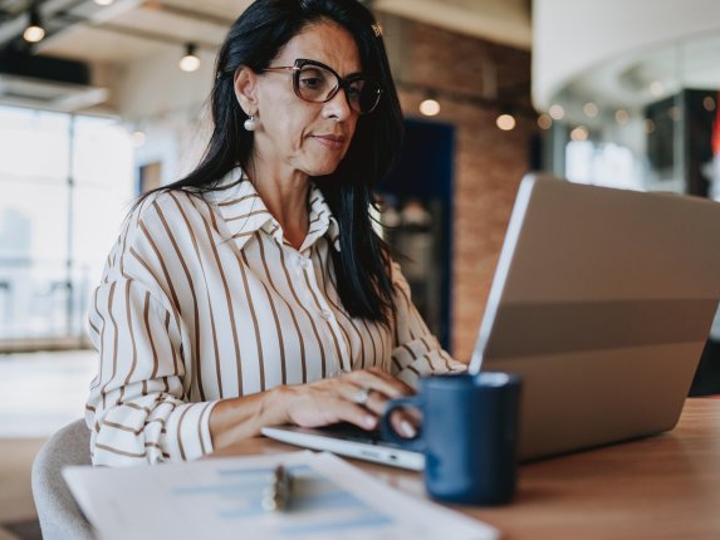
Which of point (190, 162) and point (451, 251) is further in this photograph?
point (451, 251)

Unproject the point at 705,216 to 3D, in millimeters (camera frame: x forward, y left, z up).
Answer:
(1035, -416, 64)

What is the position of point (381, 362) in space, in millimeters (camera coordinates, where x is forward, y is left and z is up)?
(1675, -41, -177)

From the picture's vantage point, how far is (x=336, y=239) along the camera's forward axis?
5.77ft

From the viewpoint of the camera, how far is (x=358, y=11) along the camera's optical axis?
5.52ft

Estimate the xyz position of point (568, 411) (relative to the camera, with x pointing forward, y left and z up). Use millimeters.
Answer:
(988, -238, -161)

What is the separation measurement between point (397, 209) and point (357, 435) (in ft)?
25.9

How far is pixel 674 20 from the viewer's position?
17.8 ft

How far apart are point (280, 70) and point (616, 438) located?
0.89 m

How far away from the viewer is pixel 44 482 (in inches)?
47.9

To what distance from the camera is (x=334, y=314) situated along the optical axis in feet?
5.25

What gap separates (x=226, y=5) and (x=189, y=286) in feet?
22.1

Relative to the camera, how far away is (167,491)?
77 centimetres

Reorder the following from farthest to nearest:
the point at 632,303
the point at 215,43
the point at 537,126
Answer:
1. the point at 537,126
2. the point at 215,43
3. the point at 632,303

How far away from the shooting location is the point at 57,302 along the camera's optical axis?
13408 mm

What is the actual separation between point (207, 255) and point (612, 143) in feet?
21.3

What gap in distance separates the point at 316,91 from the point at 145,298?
498mm

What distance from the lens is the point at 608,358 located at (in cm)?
99

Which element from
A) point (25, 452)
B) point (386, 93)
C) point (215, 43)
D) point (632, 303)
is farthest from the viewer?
point (215, 43)

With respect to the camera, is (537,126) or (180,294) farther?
(537,126)

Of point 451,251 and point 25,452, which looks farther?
point 451,251

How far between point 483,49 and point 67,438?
854 cm

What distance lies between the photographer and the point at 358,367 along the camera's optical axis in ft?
5.24
